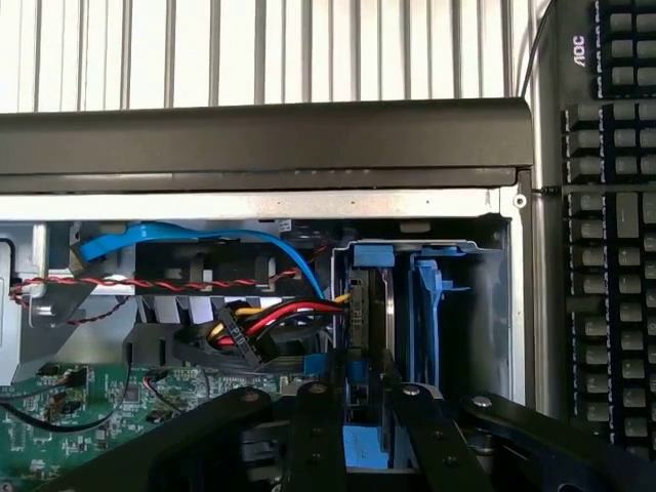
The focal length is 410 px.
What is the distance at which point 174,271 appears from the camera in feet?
0.754

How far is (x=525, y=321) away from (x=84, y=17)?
16.75 inches

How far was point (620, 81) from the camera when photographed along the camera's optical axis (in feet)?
0.920

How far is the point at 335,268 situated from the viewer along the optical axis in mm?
169

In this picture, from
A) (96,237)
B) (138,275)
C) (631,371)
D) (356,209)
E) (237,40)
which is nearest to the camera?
(356,209)

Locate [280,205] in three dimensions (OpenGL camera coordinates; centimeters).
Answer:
(-1.8, 1.7, -15.5)

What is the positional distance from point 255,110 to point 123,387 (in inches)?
10.31

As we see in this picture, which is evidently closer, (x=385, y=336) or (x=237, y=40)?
(x=385, y=336)

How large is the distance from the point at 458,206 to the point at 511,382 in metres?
0.070

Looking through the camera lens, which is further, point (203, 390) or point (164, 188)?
point (203, 390)

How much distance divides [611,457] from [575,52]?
318 mm

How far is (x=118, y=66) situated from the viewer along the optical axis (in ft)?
1.151

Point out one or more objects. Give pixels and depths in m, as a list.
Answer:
- drive cage [492, 309]: 0.178 m
- disk [371, 309]: 0.169 m
- keyboard [615, 205]: 0.279 m

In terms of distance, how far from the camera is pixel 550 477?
84 mm

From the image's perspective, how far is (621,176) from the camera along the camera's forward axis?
0.917 feet

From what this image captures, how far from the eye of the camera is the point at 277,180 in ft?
0.511

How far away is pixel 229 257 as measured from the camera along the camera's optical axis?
0.223 m

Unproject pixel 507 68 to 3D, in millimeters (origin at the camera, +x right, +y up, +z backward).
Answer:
(148, 149, -328)
